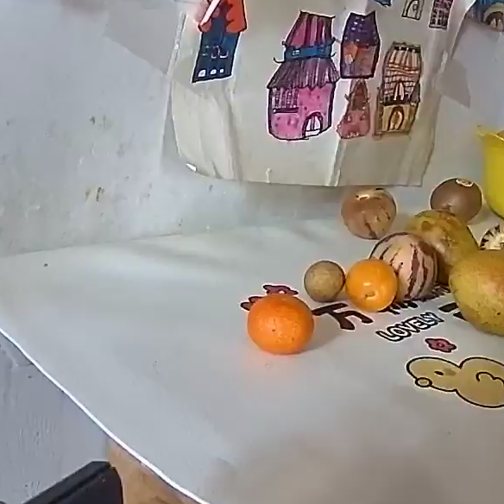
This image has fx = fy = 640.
For a person standing opposite the camera and facing it, which side of the striped melon near (404, 254) is the small orange near (279, 319) on from their point of view, left or right?
Answer: Right.
Splitting the image down the middle, would the left piece hold less or more of the striped melon near (404, 254) than the right piece?
Answer: Less.
